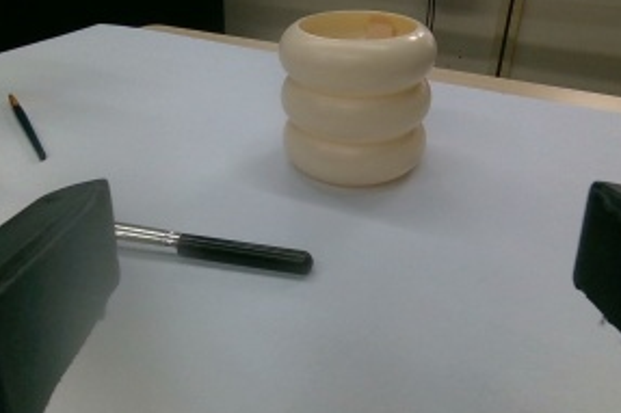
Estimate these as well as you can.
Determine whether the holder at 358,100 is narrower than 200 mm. yes
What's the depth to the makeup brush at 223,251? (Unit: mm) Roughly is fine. approx. 252 mm
